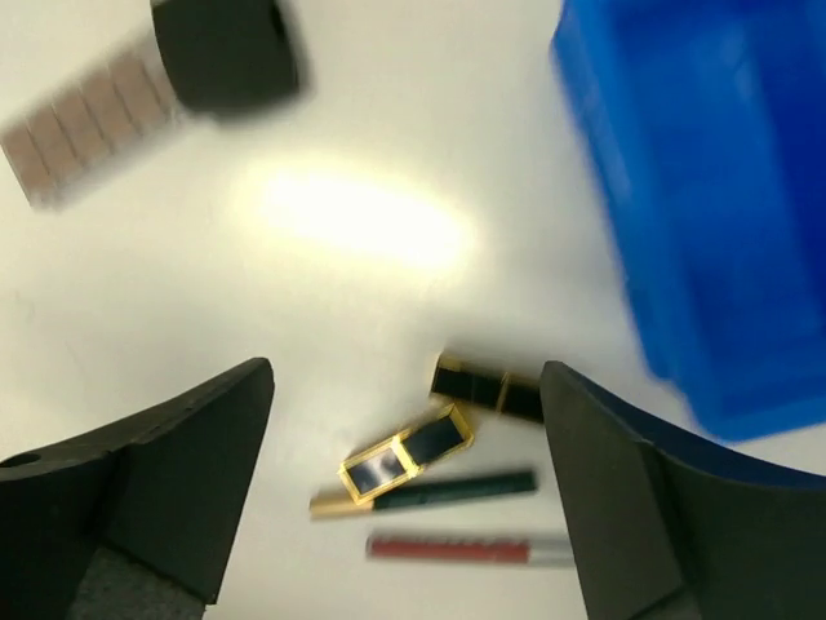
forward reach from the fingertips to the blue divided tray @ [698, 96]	16.1 cm
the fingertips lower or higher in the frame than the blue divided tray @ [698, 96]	lower
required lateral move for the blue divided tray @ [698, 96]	right
